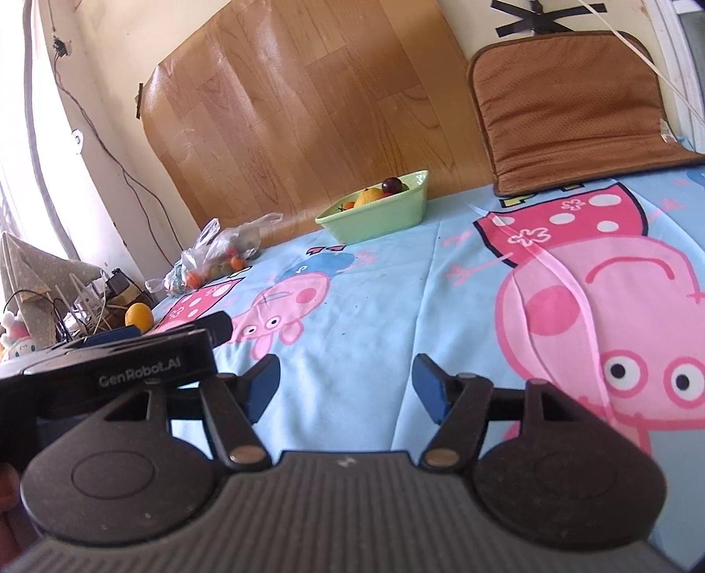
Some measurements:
<question>How distant is the point at (251,21) from the point at (363,7) (m)? No need to be exact.</question>
<answer>0.22</answer>
<question>Depth of the point at (251,21) from the viewer (m)? No need to be exact.</question>
<answer>0.46</answer>
<question>how far away is the point at (131,113) from the point at (283,366)
Use m. No need to be exact.</question>
<answer>0.85</answer>
